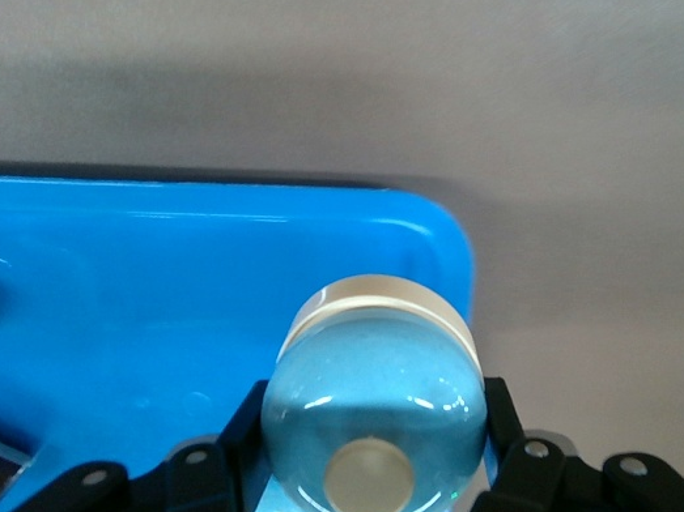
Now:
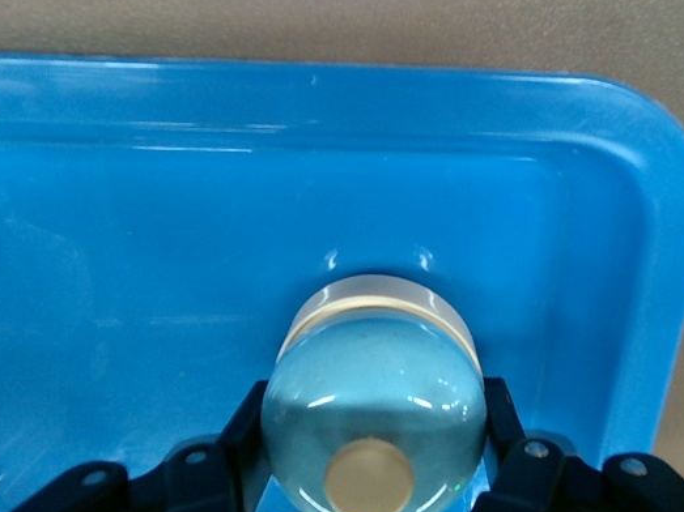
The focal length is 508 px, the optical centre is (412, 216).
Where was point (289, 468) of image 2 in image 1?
moved
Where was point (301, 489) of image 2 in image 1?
moved
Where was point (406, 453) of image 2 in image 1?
moved
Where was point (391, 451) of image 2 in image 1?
moved
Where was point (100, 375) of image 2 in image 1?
[134, 350]
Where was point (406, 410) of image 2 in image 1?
moved
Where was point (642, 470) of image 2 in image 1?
on the gripper
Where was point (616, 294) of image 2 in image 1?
hidden
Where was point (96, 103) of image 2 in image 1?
[146, 202]
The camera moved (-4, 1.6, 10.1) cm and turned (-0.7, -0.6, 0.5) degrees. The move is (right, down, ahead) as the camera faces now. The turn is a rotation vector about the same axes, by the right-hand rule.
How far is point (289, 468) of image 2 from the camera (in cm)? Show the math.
In image 1: it moved, so can't triangulate
Estimated depth ≈ 12.1 cm
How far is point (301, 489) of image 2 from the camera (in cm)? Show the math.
In image 1: it moved, so can't triangulate
Estimated depth ≈ 12.0 cm
